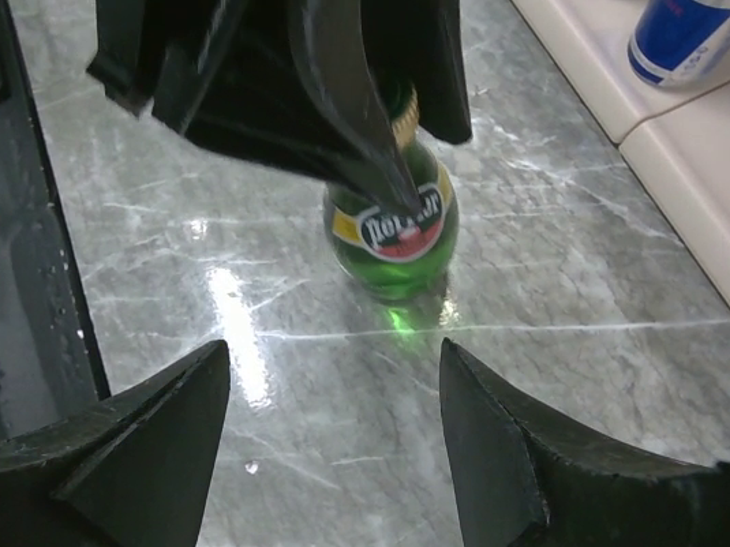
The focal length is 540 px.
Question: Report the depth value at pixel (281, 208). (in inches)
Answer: 15 in.

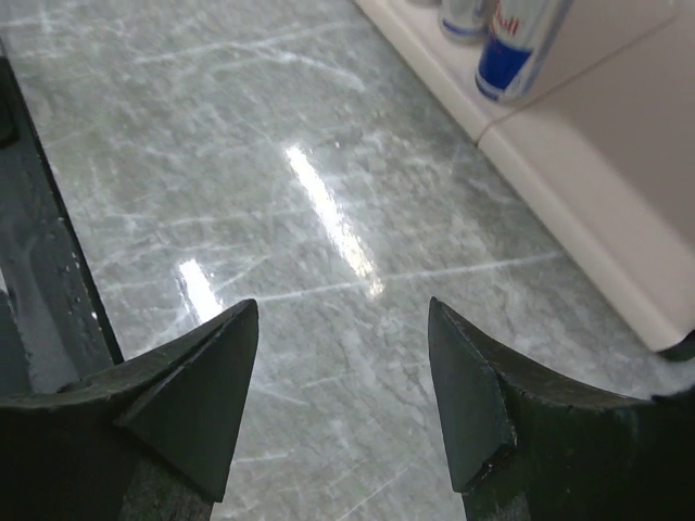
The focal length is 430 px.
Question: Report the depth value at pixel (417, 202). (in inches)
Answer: 15 in.

